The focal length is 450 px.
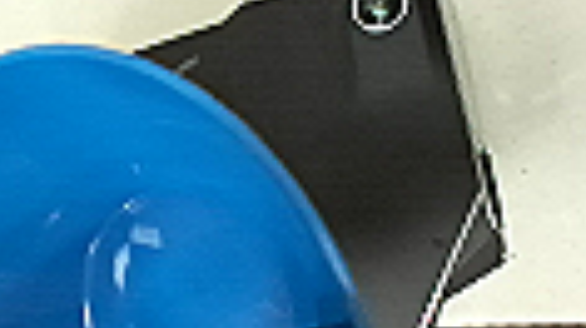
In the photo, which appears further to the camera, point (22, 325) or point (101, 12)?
point (101, 12)

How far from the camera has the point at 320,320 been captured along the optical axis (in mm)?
129

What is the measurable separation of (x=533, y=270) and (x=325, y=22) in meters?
0.477

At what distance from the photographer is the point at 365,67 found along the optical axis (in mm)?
439

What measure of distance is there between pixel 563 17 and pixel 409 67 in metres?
0.343

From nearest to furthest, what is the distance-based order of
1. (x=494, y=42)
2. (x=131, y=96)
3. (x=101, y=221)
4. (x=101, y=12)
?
(x=131, y=96) → (x=101, y=221) → (x=494, y=42) → (x=101, y=12)

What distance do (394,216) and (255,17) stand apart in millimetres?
256

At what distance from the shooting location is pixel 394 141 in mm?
423

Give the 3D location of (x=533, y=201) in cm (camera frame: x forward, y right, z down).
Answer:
(66.3, 34.0, 5.3)

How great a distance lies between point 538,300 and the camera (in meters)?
0.667

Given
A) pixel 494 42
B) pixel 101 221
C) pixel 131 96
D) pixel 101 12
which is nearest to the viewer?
pixel 131 96

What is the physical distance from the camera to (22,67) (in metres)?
0.134

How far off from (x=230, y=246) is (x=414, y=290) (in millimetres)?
275

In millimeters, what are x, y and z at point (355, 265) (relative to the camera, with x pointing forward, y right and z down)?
(420, 56, 94)

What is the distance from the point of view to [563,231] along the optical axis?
2.157ft

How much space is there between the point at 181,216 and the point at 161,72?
7.1 centimetres

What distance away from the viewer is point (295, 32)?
468 mm

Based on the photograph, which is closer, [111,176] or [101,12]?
[111,176]

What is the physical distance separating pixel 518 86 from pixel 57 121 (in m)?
0.630

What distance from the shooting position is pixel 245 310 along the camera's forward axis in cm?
16.6

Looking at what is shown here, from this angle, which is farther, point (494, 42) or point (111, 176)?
point (494, 42)

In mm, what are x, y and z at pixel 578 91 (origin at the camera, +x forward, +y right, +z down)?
(652, 397, -101)

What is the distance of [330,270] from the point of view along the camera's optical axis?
117 mm
